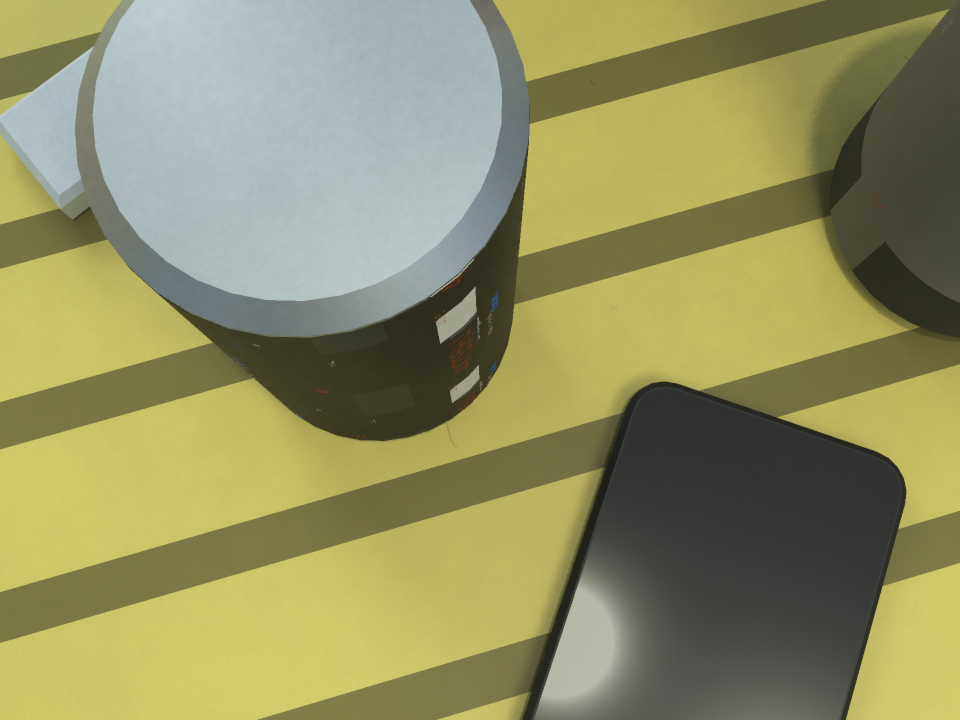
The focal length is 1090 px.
direct distance the spot at (25, 565)–the can at (319, 191): 6.2in.
deeper object, the can at (319, 191) vs the spot at (162, 719): The spot at (162, 719).
depth of the spot at (25, 565): 10.3in.
the spot at (95, 22) or the spot at (314, 162) in front: The spot at (314, 162).
